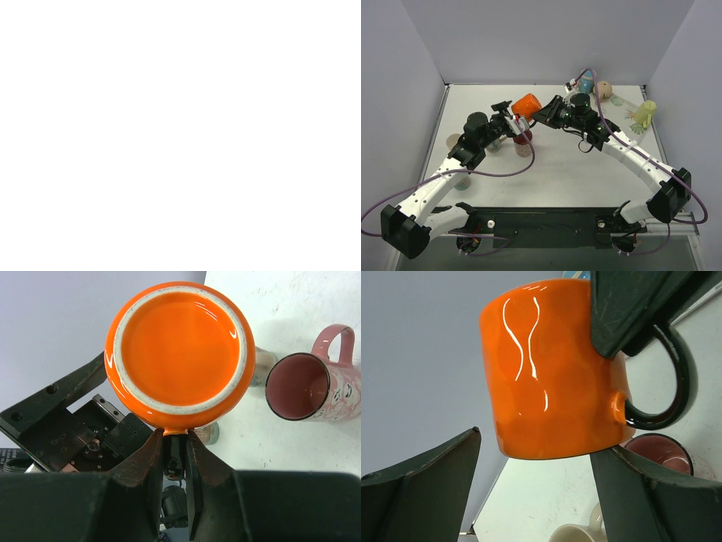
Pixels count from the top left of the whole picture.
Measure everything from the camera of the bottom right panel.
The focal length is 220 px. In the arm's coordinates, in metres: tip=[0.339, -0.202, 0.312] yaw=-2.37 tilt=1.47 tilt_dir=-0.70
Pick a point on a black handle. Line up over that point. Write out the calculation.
Black handle: at (677, 373)
Where the gripper would land: (532, 434)
Offset right in the picture ≈ 0.091 m
Offset up in the picture ≈ -0.005 m, ignoring height (the point only appears above the landing spot because of the viewpoint)
Picture right, in the arm's axes = (cos(yaw), sin(yaw)) = (cos(-2.37), sin(-2.37)) = (-0.717, -0.697)
Picture up, in the arm's axes = (-sin(yaw), cos(yaw)) = (0.697, -0.717)
Move = offset right × picture right + offset up × picture up = 0.091 × (-0.717, -0.697) + (-0.005) × (0.697, -0.717) = (-0.069, -0.060) m
New position = tip + move = (0.339, -0.202) + (-0.069, -0.060) = (0.270, -0.262) m
Distance to move = √((-0.069)² + (-0.060)²) = 0.091 m
Lined up already (within 0.02 m)? 0.091 ≥ 0.02, so no
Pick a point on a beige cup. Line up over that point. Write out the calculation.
Beige cup: at (578, 533)
Where the gripper would land: (532, 434)
Offset right in the picture ≈ -0.107 m, ignoring height (the point only appears right of the landing spot because of the viewpoint)
Offset up in the picture ≈ -0.052 m
Picture right, in the arm's axes = (cos(yaw), sin(yaw)) = (cos(-2.37), sin(-2.37)) = (-0.717, -0.697)
Picture up, in the arm's axes = (-sin(yaw), cos(yaw)) = (0.697, -0.717)
Move = offset right × picture right + offset up × picture up = -0.107 × (-0.717, -0.697) + (-0.052) × (0.697, -0.717) = (0.040, 0.112) m
New position = tip + move = (0.339, -0.202) + (0.040, 0.112) = (0.379, -0.090) m
Distance to move = √(0.040² + 0.112²) = 0.119 m
Lined up already (within 0.02 m)? 0.119 ≥ 0.02, so no
